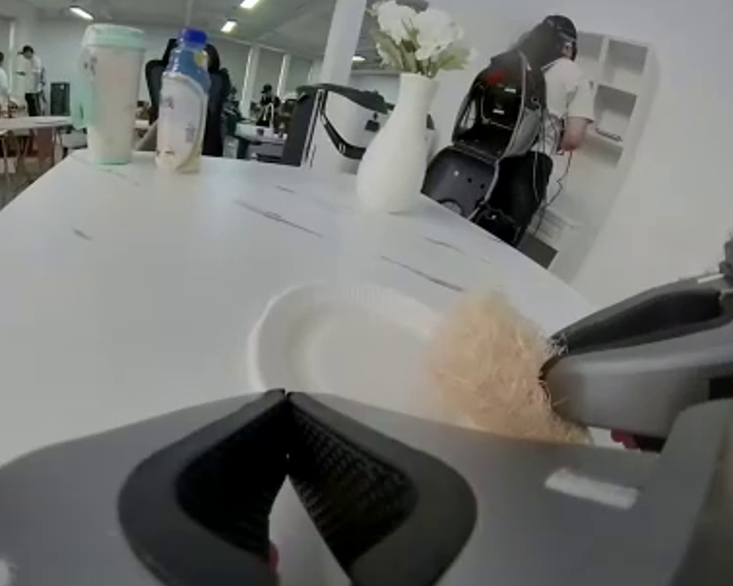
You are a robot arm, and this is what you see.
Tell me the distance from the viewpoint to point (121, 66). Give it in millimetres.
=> It's about 210 mm away.
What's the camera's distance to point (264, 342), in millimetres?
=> About 149 mm from the camera.
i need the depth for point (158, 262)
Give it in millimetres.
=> Roughly 168 mm.
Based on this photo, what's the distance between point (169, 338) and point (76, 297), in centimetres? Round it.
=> 7 cm
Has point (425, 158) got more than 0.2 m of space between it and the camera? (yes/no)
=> yes
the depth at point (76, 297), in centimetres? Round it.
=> 11 cm or so.
